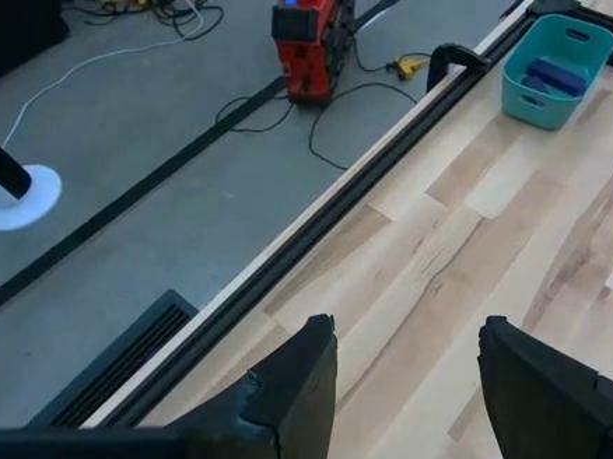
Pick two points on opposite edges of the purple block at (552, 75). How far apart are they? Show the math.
True size ≈ 8.1 cm
Opposite edges: (529, 64), (584, 90)
Size in the image = √((584 − 529)² + (90 − 64)²) = 61 px
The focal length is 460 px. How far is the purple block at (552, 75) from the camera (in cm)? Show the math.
Distance = focal length × true size ÷ size in the image = 460 × 8.1 ÷ 61 = 61.1 cm
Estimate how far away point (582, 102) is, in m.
0.60
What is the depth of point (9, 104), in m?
1.93
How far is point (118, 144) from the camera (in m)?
1.78
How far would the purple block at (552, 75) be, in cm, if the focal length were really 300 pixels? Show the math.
Distance = focal length × true size ÷ size in the image = 300 × 8.1 ÷ 61 = 39.8 cm
